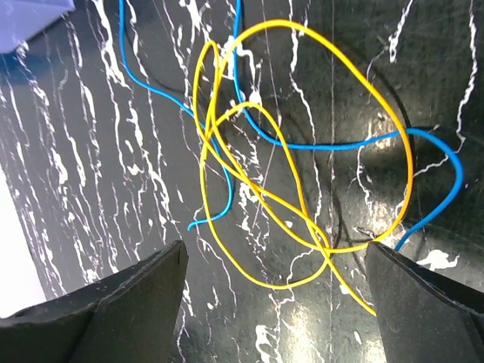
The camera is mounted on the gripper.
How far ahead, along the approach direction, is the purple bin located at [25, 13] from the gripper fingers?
207 mm.
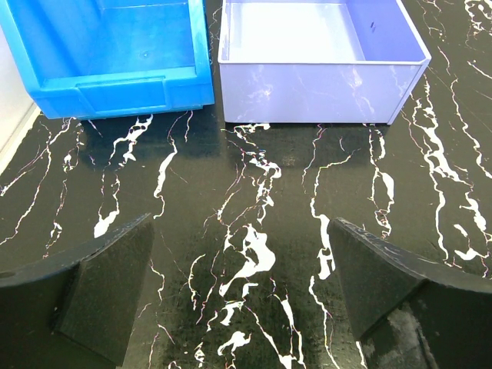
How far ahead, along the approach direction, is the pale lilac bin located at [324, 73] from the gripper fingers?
146 mm.
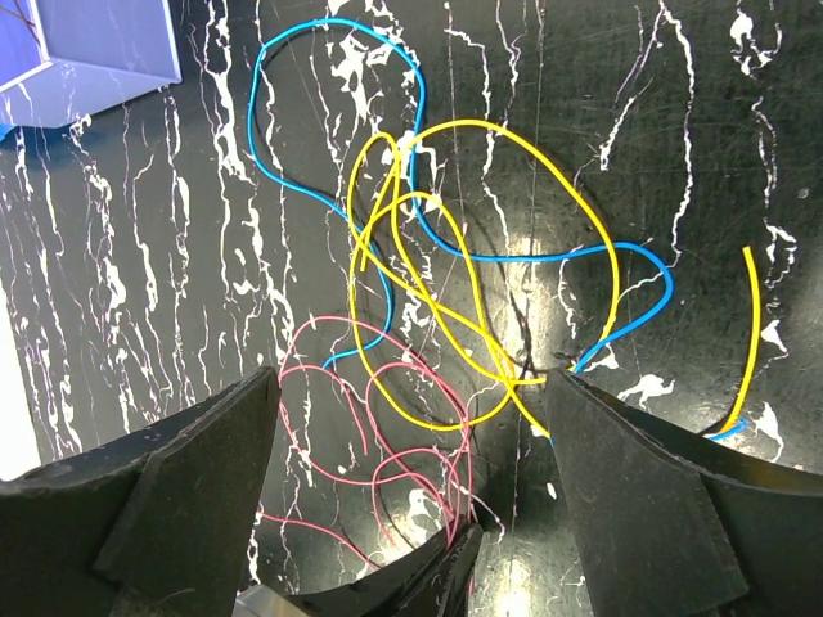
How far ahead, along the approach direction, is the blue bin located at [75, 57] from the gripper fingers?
192 mm.
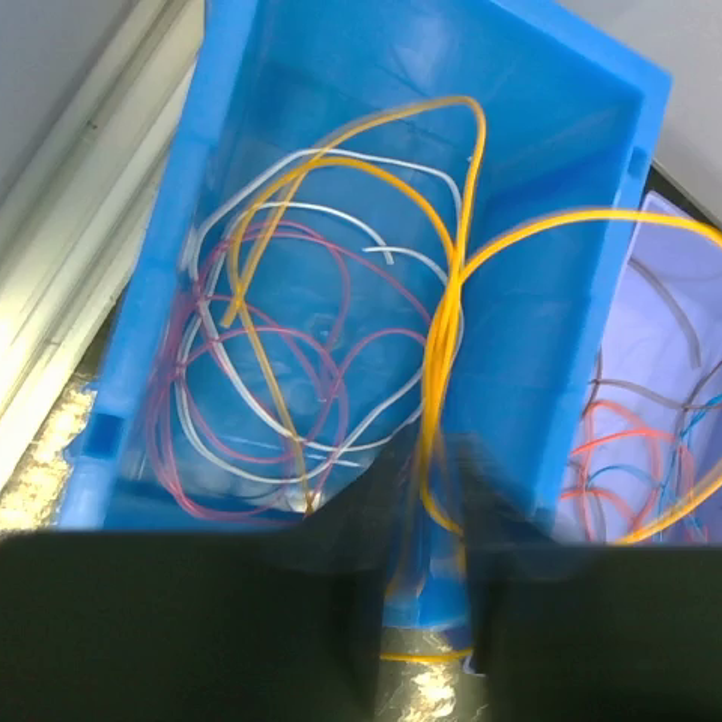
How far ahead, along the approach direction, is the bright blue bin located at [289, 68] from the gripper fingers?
182 mm.
